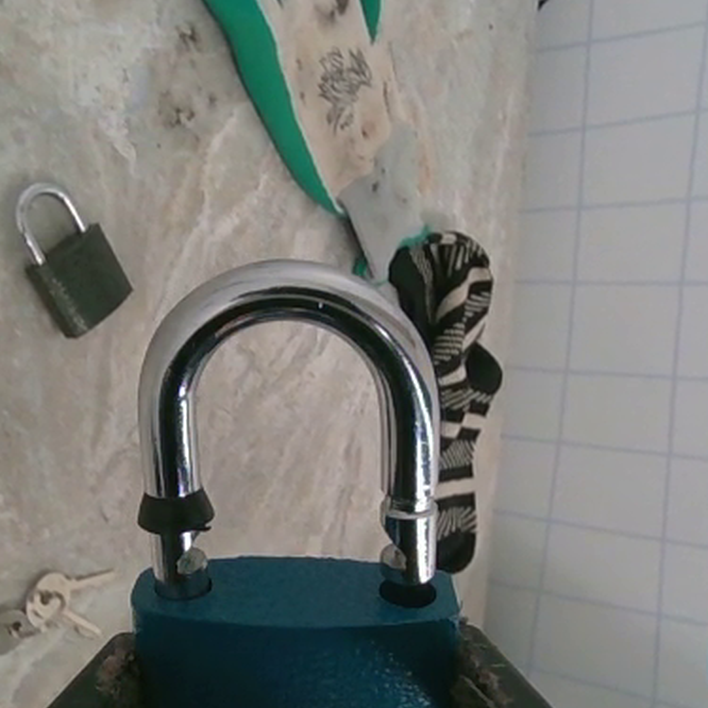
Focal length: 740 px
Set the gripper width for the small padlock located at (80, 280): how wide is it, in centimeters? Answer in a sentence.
The estimated width of the small padlock located at (80, 280) is 3.0 centimeters.
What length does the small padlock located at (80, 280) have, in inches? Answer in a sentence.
The true length of the small padlock located at (80, 280), not its pixel size, is 2.0 inches.
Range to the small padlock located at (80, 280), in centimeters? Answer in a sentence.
The small padlock located at (80, 280) lies at roughly 25.5 centimeters from the camera.
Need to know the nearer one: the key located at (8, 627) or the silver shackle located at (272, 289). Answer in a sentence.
Depth-wise, of the key located at (8, 627) and the silver shackle located at (272, 289), the nearer is the silver shackle.
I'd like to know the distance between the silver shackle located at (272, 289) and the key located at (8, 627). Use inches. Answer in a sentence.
The distance separating the silver shackle located at (272, 289) and the key located at (8, 627) is roughly 8.8 inches.
